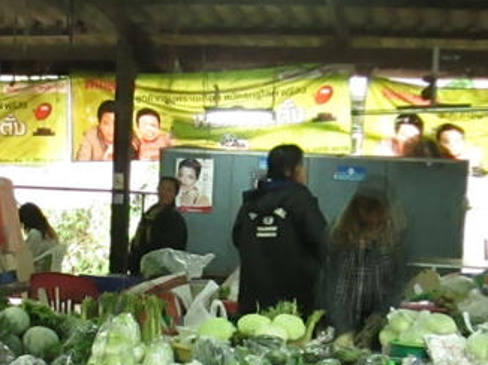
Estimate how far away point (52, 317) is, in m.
5.168
